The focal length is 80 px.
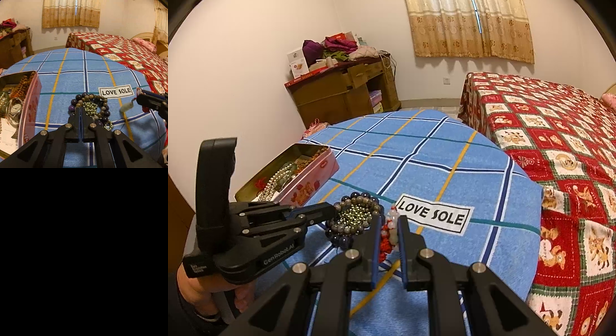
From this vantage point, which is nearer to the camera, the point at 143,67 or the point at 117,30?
the point at 143,67

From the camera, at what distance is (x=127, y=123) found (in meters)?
0.130

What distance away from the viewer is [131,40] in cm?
148.0

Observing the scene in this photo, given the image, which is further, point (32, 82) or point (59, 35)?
point (59, 35)

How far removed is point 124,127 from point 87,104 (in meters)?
0.089

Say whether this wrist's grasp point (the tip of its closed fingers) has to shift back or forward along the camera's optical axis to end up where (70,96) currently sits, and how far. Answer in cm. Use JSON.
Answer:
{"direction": "forward", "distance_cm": 4.6}

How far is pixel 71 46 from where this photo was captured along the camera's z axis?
108.3cm

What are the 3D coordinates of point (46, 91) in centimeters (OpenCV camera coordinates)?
(-9.2, 1.8, 17.8)

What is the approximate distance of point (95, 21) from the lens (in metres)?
1.661

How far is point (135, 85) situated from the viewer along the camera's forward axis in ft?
0.642

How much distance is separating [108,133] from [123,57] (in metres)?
0.438

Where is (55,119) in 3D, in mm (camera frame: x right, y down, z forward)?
(-53, 65, 131)

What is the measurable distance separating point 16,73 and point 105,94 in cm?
23.8

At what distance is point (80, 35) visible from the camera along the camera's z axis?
0.844 metres

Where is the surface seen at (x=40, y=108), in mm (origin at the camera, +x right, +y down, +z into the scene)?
(-90, 50, 144)

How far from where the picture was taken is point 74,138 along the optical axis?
6.2 centimetres

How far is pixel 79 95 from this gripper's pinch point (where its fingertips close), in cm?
3.4

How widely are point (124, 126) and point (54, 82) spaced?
19.7 centimetres

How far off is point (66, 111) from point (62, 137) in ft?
0.294

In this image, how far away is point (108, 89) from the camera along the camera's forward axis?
195mm

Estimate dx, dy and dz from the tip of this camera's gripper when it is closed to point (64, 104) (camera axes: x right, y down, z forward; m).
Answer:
(-0.032, 0.000, 0.029)

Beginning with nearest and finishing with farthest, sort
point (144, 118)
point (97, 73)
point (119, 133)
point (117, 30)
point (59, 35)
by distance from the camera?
1. point (119, 133)
2. point (144, 118)
3. point (97, 73)
4. point (59, 35)
5. point (117, 30)

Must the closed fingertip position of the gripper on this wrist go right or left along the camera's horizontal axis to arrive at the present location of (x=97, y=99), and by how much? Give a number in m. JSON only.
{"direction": "right", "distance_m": 0.034}

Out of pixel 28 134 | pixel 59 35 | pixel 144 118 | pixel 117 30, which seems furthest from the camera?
pixel 117 30

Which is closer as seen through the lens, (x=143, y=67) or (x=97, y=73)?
(x=97, y=73)

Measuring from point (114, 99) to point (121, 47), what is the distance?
611 millimetres

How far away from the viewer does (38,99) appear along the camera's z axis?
6.23 inches
